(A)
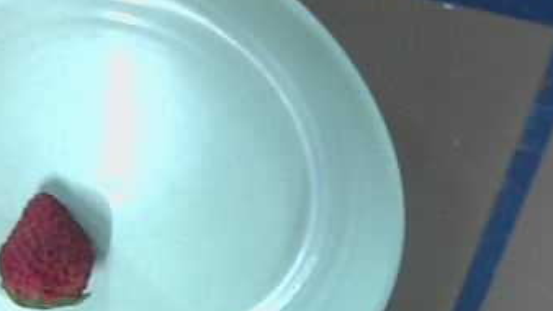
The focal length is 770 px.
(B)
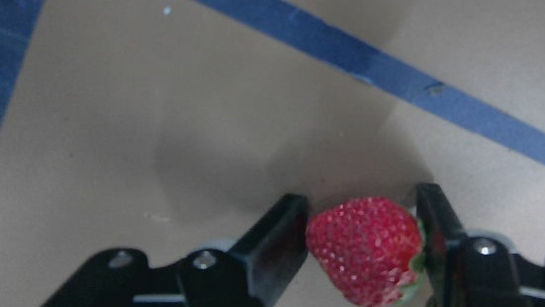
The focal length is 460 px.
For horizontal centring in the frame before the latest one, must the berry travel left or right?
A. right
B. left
A.
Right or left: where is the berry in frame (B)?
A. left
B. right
B.
